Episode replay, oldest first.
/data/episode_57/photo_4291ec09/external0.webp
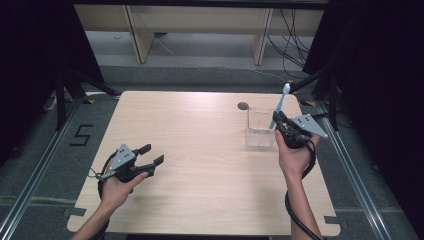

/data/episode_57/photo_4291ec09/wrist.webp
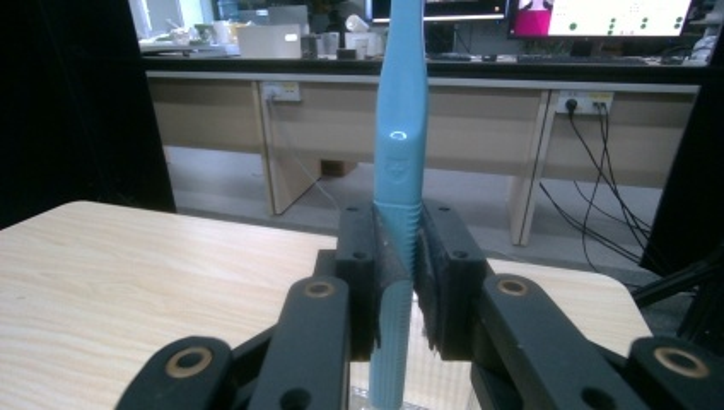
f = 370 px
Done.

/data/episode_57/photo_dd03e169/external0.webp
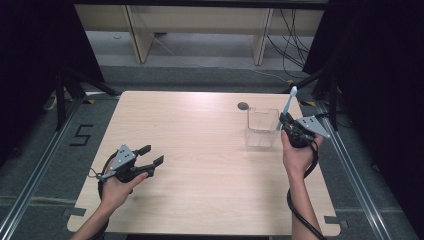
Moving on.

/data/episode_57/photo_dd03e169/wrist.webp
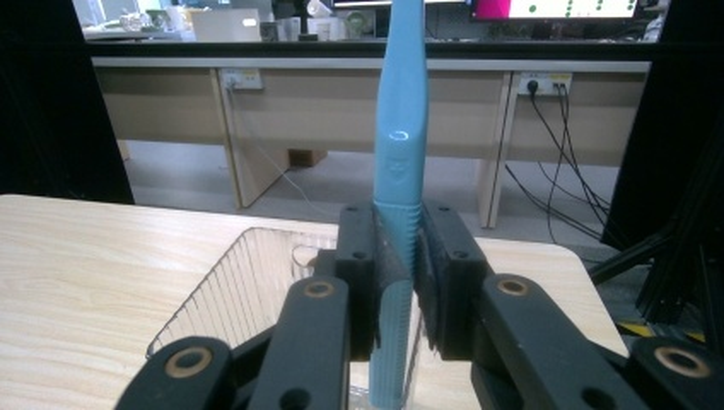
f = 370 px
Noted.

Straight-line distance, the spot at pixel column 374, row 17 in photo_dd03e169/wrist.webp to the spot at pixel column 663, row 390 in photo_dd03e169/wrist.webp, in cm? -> 205.7 cm
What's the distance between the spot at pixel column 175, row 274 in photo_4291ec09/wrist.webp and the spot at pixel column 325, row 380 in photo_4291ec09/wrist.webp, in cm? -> 43.0 cm
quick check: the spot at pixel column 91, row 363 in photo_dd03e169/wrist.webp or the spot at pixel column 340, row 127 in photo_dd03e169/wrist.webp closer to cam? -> the spot at pixel column 91, row 363 in photo_dd03e169/wrist.webp
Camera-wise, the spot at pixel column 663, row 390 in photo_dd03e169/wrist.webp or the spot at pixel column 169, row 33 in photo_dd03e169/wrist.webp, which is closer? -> the spot at pixel column 663, row 390 in photo_dd03e169/wrist.webp
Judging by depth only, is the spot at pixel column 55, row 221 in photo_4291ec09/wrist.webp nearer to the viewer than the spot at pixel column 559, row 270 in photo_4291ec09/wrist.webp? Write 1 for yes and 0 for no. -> 0
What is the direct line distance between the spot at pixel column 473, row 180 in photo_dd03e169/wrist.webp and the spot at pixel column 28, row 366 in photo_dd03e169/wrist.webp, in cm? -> 206.6 cm
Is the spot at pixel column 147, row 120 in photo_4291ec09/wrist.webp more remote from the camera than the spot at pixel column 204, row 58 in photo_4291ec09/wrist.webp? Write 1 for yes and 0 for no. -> 1
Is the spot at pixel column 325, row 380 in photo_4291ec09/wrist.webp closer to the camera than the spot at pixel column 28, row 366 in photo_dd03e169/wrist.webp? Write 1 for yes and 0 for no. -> 1
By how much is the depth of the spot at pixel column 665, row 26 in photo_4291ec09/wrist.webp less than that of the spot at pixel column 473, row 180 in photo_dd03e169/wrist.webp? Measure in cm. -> 72.9 cm
